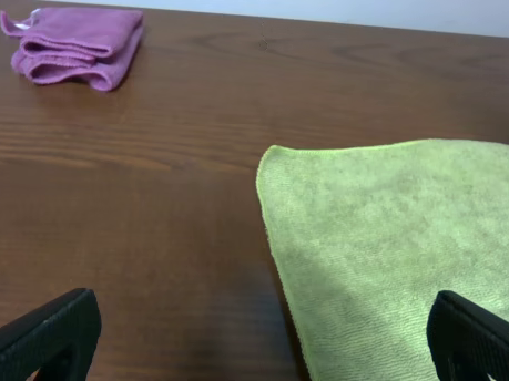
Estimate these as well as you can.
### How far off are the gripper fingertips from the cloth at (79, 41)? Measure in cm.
approximately 37.3 centimeters

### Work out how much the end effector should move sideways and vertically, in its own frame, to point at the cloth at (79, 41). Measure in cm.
left: 18.6 centimeters, then up: 4.1 centimeters

